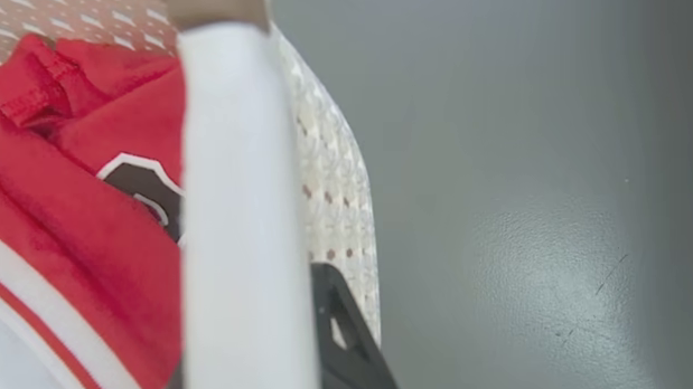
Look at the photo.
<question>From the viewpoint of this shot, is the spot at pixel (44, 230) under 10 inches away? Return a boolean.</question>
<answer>true</answer>
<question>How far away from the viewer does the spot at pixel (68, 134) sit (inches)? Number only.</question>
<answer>6.7</answer>
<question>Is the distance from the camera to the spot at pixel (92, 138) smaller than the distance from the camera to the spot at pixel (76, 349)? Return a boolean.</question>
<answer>false</answer>
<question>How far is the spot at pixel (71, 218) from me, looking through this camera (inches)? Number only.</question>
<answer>6.2</answer>
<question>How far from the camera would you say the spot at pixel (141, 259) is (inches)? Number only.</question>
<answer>6.1</answer>
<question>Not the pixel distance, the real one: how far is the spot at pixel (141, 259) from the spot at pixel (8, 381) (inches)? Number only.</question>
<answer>2.0</answer>
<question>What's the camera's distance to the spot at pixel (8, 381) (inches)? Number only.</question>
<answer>5.3</answer>
